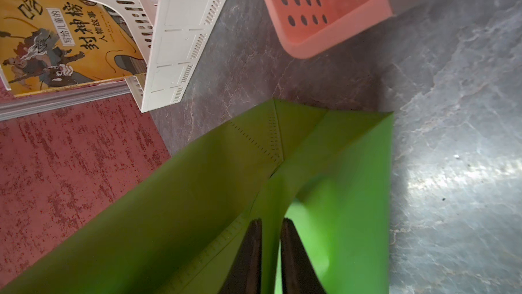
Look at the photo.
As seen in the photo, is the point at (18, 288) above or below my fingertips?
In the photo, the point at (18, 288) is below the fingertips.

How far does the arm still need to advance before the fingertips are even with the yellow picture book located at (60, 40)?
Close to 22.5 cm.

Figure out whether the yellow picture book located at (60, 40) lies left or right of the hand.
Left, no doubt.

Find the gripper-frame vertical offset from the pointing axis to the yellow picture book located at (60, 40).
Move the gripper 6.0 cm up.

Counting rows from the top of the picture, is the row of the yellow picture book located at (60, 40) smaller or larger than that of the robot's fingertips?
The row number is smaller for the yellow picture book located at (60, 40).

